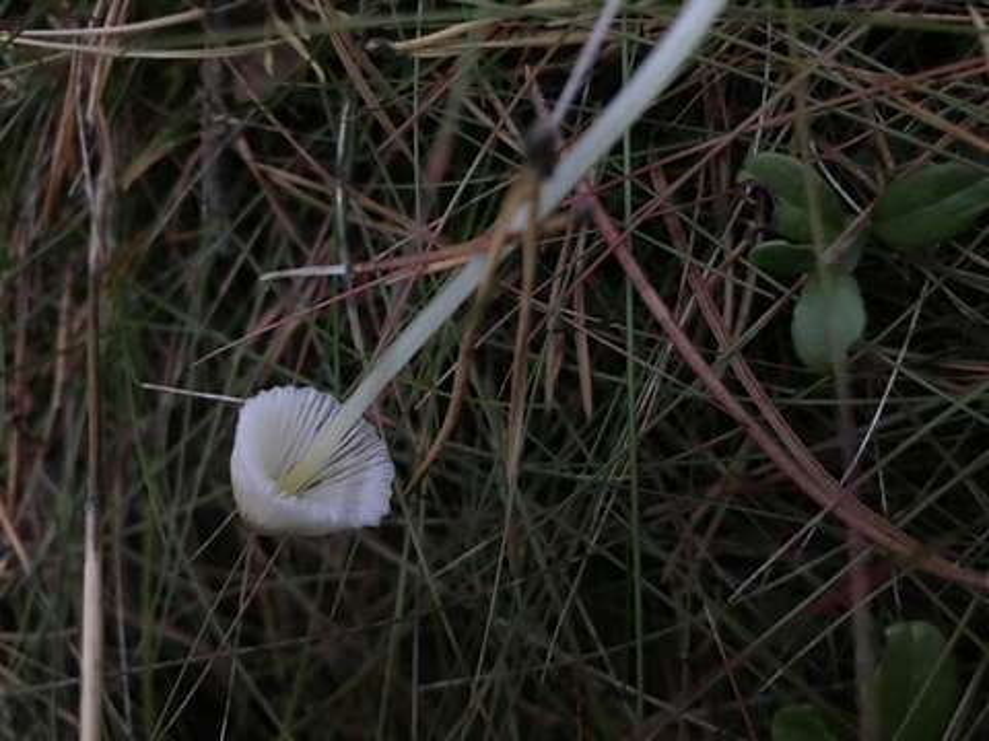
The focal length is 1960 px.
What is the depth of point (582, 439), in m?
0.20
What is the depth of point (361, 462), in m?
0.19
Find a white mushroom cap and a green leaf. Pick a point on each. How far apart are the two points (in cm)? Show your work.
White mushroom cap: pixel (285, 445), depth ≈ 18.9 cm
Green leaf: pixel (796, 196), depth ≈ 19.0 cm
Gap across the image ≈ 5.5 cm
Depth gap = 19.0 − 18.9 = 0.1 cm
Straight-line distance = √(gap across the image² + depth gap²) = √(5.5² + 0.1²) = 5.5 cm
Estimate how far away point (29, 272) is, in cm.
22.5
